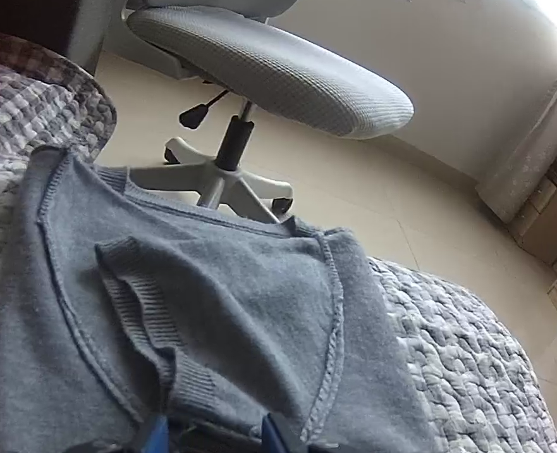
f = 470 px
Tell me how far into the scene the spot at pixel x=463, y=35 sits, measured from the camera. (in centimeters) 197.2 centimeters.
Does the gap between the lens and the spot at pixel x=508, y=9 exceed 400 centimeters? No.
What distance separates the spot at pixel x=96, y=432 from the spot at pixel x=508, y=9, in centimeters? 239.2 centimeters.
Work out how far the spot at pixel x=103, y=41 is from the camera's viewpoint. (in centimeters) 69.4 centimeters.
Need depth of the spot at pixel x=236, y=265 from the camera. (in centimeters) 30.5 centimeters.
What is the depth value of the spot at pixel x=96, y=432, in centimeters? 17.8 centimeters.
